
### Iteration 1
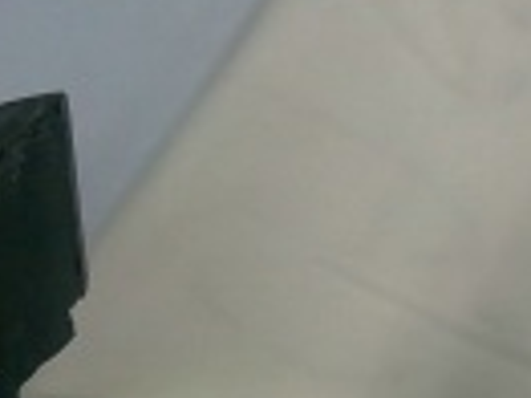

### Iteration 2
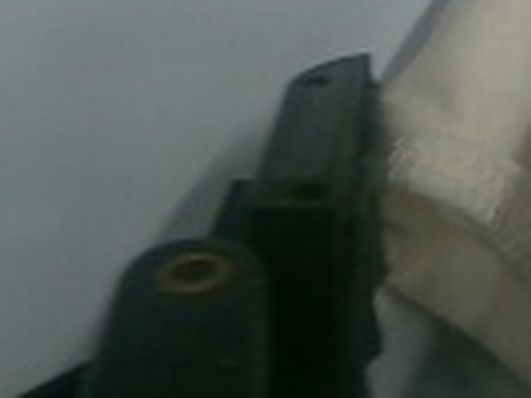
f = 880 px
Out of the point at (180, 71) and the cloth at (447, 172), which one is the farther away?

the point at (180, 71)

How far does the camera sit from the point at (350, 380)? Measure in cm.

8.0 centimetres

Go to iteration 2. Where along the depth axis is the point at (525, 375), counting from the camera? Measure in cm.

10.1 centimetres

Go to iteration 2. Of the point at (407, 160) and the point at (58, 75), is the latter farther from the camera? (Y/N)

Y

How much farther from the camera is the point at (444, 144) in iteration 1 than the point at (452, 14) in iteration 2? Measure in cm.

8.5 centimetres

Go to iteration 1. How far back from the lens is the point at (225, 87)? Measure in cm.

20.2 centimetres

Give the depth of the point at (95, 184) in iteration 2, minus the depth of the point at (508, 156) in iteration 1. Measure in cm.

-8.0 centimetres

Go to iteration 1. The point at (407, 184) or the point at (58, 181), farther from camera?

the point at (407, 184)

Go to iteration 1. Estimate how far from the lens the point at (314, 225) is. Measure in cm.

18.5 centimetres

